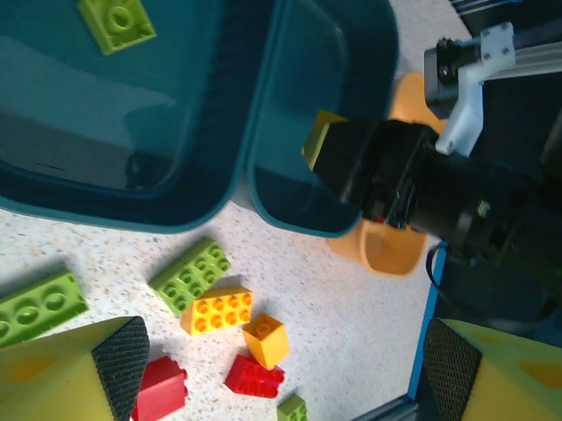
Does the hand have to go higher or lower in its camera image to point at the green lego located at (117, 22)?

Up.

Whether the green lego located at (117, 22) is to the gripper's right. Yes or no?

No.

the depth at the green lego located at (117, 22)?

21.5 cm.

